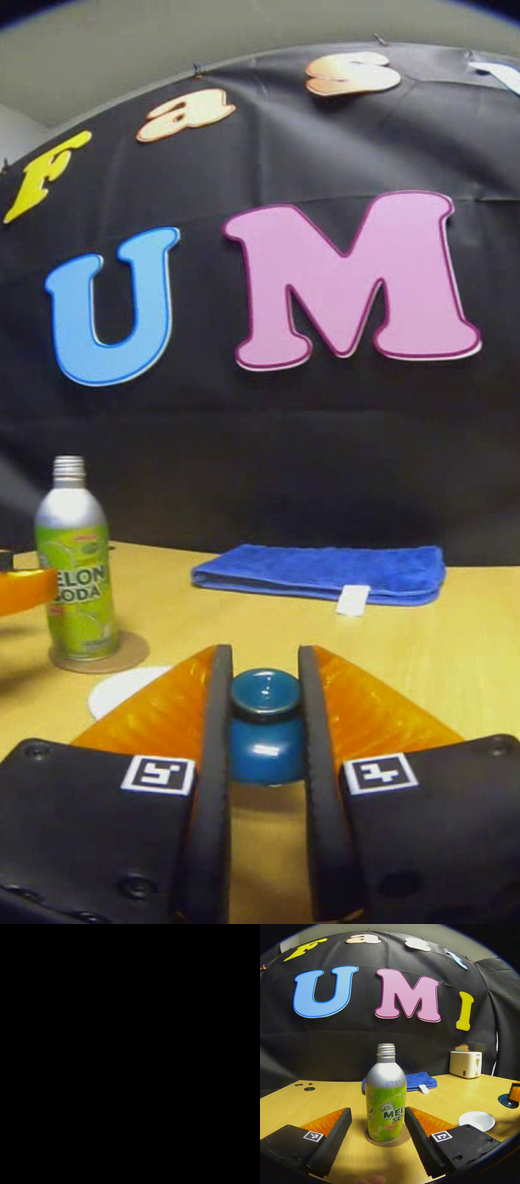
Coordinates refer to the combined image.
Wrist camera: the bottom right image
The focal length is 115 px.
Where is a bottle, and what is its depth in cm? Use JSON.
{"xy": [386, 1097], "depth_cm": 14.5}
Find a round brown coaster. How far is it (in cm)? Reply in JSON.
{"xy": [405, 1138], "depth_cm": 16.3}
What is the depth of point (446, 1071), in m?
0.654
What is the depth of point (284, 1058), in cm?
45.0
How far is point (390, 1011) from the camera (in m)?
0.468
